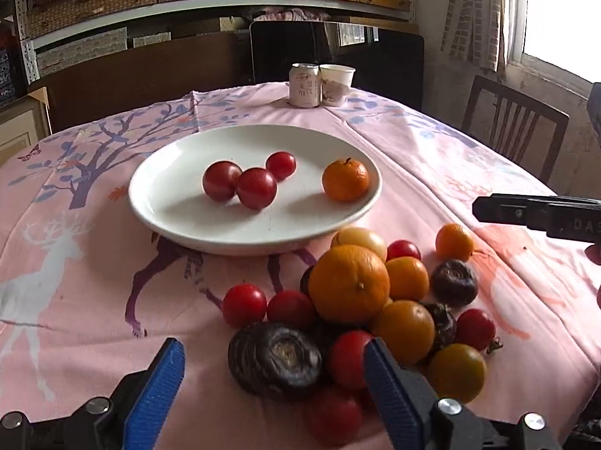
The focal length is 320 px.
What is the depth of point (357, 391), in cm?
15.0
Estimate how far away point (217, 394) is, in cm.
17.4
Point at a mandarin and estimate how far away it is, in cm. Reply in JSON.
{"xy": [350, 279], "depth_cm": 16.5}
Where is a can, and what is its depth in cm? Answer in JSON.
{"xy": [304, 77], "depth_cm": 54.8}
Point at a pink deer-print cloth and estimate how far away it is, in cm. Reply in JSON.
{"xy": [55, 295], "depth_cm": 23.0}
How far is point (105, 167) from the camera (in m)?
0.41
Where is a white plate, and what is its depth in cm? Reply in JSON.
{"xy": [167, 195], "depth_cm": 31.8}
